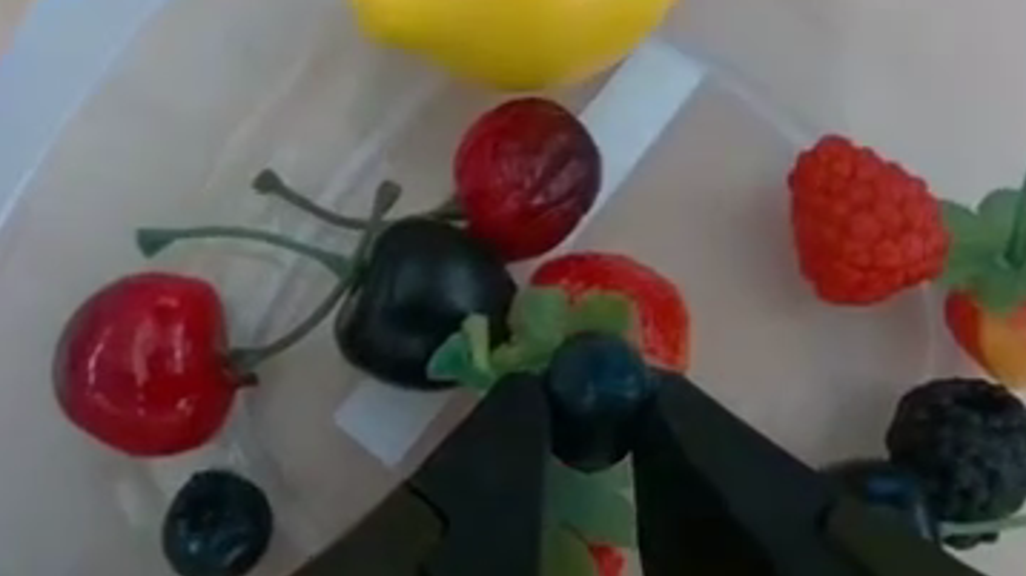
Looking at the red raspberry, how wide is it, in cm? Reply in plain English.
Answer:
About 2.2 cm, judging by the image.
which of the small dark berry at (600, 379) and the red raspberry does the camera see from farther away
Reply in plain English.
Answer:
My answer is the red raspberry.
